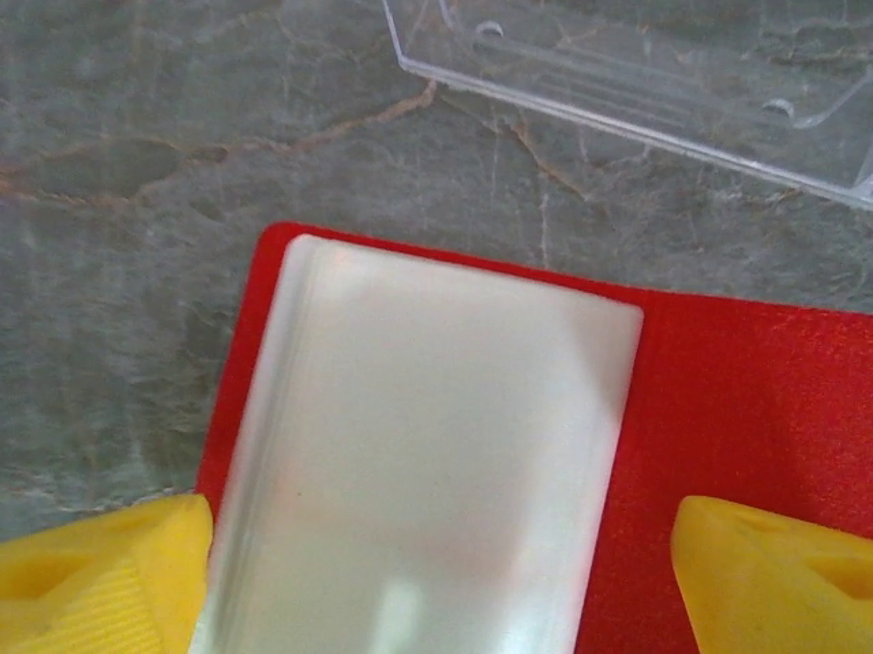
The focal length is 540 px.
In gripper-forward terms, how far away is the wallet at x=737, y=395 from the tips?
A. 96 millimetres
B. 25 millimetres
C. 13 millimetres
D. 49 millimetres
C. 13 millimetres
Give the straight-line distance between the whitish glossy card at x=437, y=450 and the tool tip.
13 millimetres
What is the two-direction offset between the gripper axis and the tray at x=641, y=68?
A. right: 42 millimetres / up: 72 millimetres
B. right: 42 millimetres / down: 72 millimetres
C. left: 42 millimetres / up: 72 millimetres
D. left: 42 millimetres / down: 72 millimetres
A. right: 42 millimetres / up: 72 millimetres
how far left right up down to get on the wallet at x=737, y=395
A. left: 54 millimetres / up: 18 millimetres
B. right: 54 millimetres / up: 18 millimetres
B. right: 54 millimetres / up: 18 millimetres
